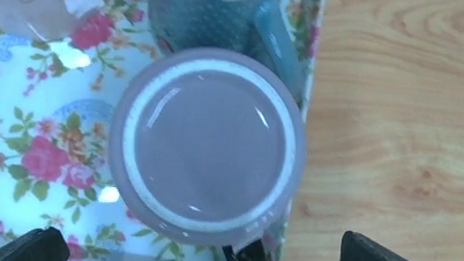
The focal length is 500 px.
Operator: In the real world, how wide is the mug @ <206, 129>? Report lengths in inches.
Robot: Approximately 3.1 in.
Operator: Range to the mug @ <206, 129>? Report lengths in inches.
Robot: Approximately 8.0 in.
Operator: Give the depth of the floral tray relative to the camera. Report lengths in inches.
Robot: Approximately 11.0 in.
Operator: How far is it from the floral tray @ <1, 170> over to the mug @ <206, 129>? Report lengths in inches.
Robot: Approximately 5.4 in.
